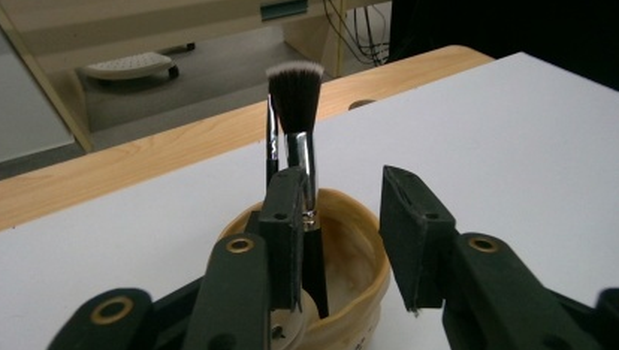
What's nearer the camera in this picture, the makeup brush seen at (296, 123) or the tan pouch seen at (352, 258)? the makeup brush
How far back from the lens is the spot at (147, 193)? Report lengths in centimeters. 26.6cm
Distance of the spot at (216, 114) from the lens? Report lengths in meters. 1.449m
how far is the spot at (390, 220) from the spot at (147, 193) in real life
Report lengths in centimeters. 23.2cm
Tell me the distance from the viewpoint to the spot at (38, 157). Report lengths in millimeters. 1180mm
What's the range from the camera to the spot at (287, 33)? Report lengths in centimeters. 193.5cm
